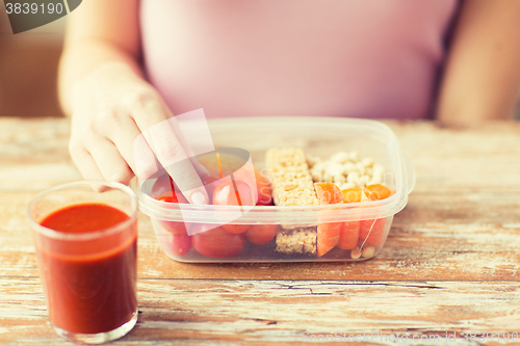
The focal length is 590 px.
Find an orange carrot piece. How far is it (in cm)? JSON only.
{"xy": [328, 228], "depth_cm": 41.0}
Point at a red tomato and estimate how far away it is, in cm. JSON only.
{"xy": [218, 243], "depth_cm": 41.4}
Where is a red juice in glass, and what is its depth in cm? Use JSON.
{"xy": [87, 264], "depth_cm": 33.7}
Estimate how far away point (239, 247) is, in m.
0.422
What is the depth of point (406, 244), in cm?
45.1
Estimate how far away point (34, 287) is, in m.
0.403
